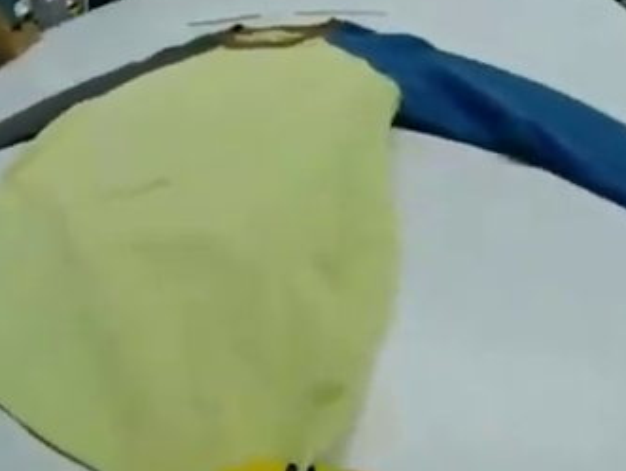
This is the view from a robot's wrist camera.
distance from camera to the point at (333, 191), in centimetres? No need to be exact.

around 19 centimetres

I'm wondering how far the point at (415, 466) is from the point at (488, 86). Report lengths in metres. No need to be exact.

around 0.24 metres

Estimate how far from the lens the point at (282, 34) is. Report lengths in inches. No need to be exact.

around 15 inches

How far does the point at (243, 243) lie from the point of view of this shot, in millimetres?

around 180 millimetres

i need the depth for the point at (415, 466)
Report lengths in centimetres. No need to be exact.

around 11 centimetres

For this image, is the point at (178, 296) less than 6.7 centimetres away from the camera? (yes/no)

no

